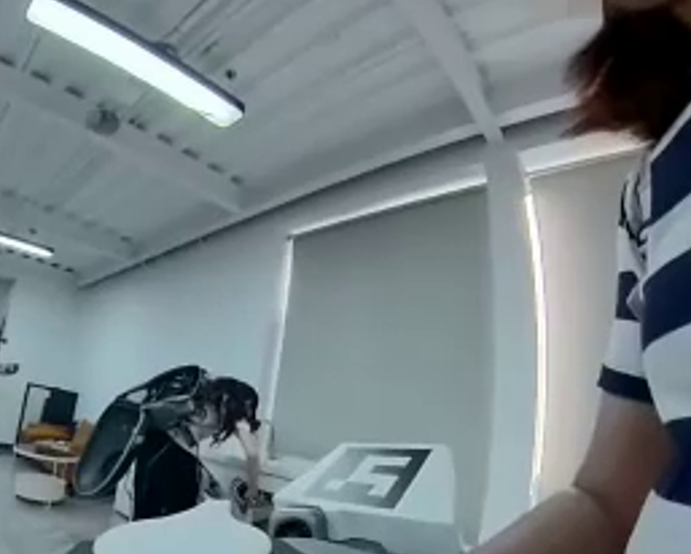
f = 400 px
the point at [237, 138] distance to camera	9.0 feet
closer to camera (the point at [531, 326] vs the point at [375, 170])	The point at [531, 326]
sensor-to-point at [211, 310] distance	11.4 feet
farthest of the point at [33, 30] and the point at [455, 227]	The point at [455, 227]
